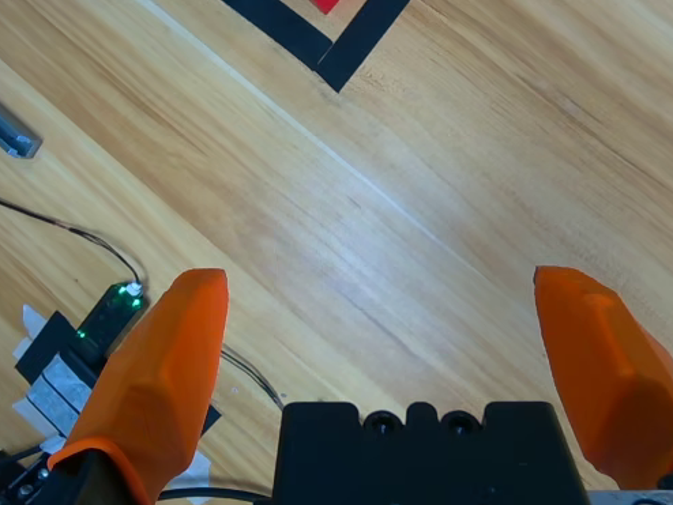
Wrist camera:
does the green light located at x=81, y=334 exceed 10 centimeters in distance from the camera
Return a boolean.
true
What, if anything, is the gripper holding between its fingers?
The gripper is not holding anything between its fingers.
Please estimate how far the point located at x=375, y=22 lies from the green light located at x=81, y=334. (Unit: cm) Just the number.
26.5
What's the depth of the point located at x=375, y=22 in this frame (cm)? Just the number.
30.0
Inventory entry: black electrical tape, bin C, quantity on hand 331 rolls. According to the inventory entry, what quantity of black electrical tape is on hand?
331 rolls
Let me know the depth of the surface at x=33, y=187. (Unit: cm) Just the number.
36.0
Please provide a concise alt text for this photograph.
A robot gripper with two orange fingers is positioned above a light wooden surface with cables and black markings.
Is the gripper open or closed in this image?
The gripper is open.
